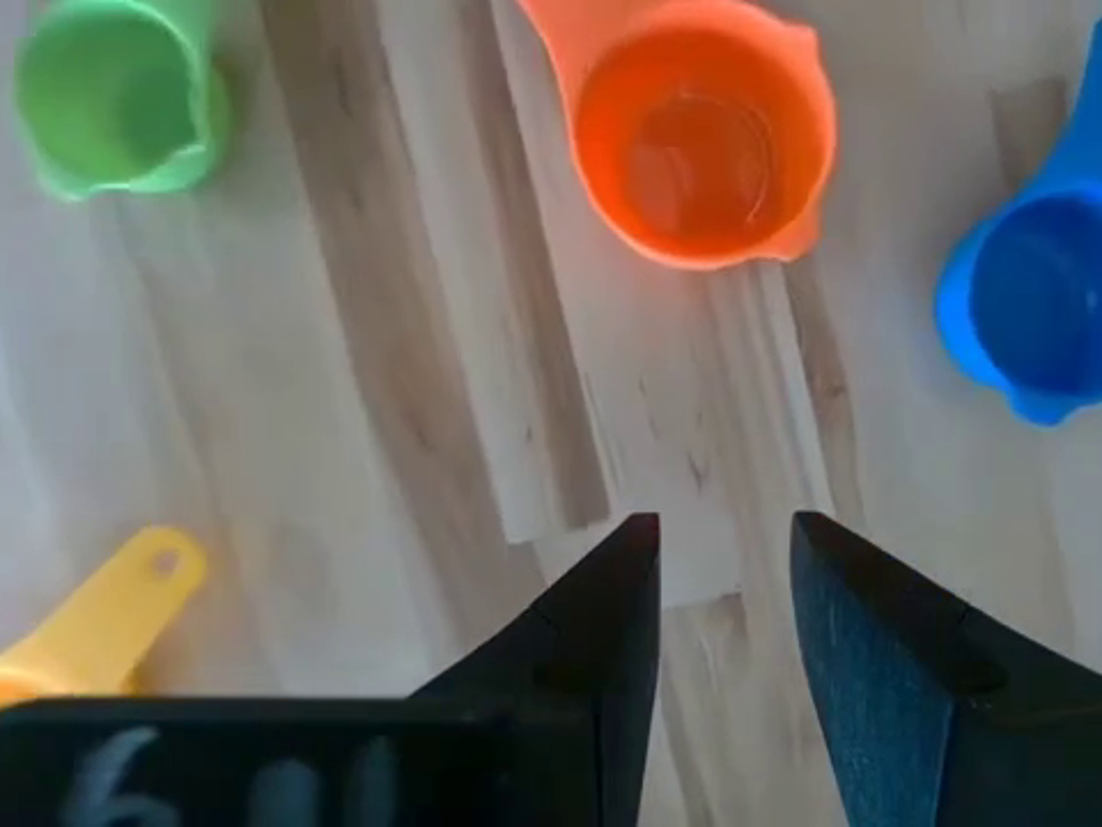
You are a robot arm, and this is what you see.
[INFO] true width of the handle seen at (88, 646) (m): 0.03
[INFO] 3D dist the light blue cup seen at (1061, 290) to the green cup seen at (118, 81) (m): 0.37
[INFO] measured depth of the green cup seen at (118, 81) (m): 0.27
